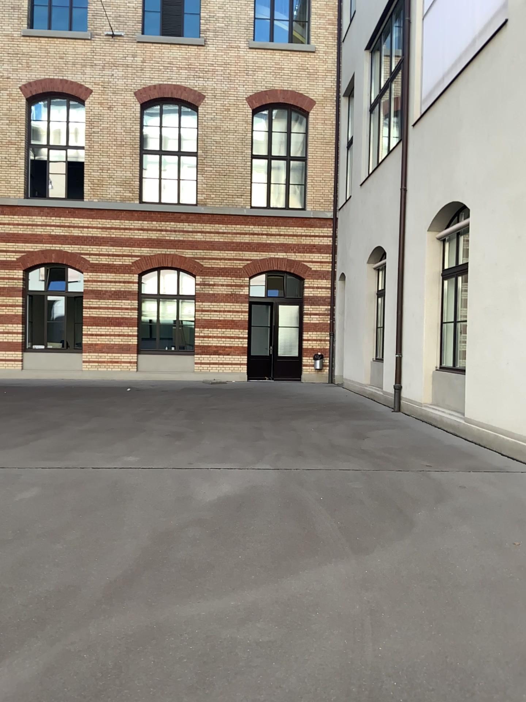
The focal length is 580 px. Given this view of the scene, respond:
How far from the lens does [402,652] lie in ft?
8.26

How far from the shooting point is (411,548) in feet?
12.2

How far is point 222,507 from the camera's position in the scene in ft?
14.7

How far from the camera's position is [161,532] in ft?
13.0

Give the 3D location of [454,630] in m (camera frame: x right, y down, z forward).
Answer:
(0.88, 1.30, 2.70)

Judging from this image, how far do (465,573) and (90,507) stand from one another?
8.83 ft

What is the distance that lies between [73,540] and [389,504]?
2.38 meters

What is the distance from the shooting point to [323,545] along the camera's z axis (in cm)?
376

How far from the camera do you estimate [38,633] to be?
264cm

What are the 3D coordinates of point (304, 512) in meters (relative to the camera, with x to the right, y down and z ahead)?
(0.30, 1.23, 4.41)

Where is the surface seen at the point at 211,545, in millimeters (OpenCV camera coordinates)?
(-338, 1251, 3721)

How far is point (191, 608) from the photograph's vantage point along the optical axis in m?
2.89

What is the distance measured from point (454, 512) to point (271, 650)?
2.42 metres

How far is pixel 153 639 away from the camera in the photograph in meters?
2.61

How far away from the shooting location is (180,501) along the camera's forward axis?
15.1 ft
